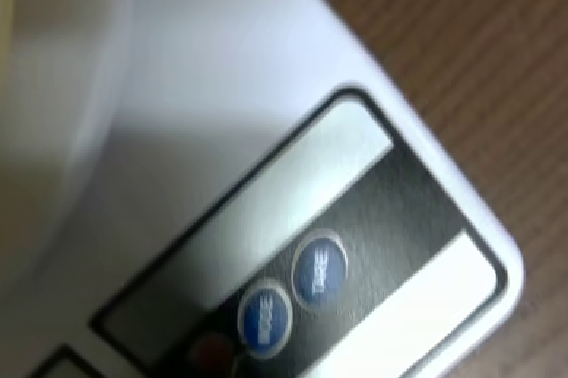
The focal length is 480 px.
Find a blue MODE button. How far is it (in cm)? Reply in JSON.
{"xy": [265, 311], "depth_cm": 9.3}
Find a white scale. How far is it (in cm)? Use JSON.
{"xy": [270, 148], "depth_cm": 8.7}
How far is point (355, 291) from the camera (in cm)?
9.4
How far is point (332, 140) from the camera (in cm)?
8.8
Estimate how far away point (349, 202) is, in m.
0.090
